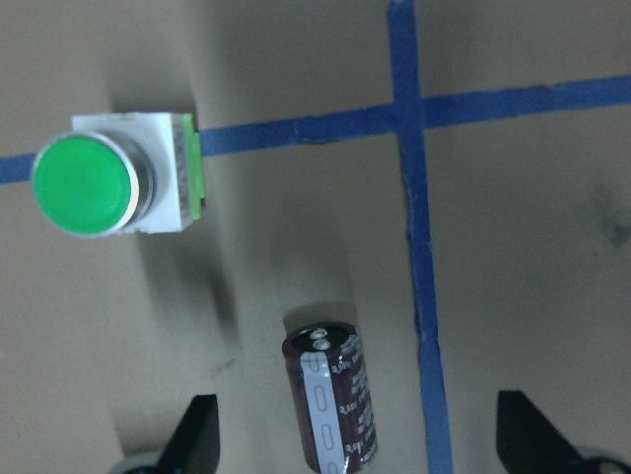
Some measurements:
- Out of the spot at 245,63 and the spot at 472,362, which is closer in? Answer in a sentence.
- For the spot at 245,63 versus the spot at 472,362, closer to the camera is the spot at 245,63.
- Report the depth value at the spot at 69,64. In centimeters, please. Answer in a sentence.
- Seen from the camera, the spot at 69,64 lies at a depth of 16.4 cm.
- Taking the spot at 56,182 as the closer one, how much farther is the spot at 332,202? In centimeters, please. Answer in a sentence.
- Subtracting the depth of the spot at 56,182 from that of the spot at 332,202 gives 6.2 cm.
- Is distance camera to the spot at 385,131 smaller than 33 cm?
- Yes.
- I'd like the distance from the camera to the spot at 253,319. In centimeters, please. Answer in a sentence.
- The spot at 253,319 lies at roughly 18.7 cm from the camera.
- Distance, the spot at 253,319 to the spot at 56,182? In centimeters, please. Answer in a sentence.
- The real-world distance between the spot at 253,319 and the spot at 56,182 is approximately 9.5 cm.
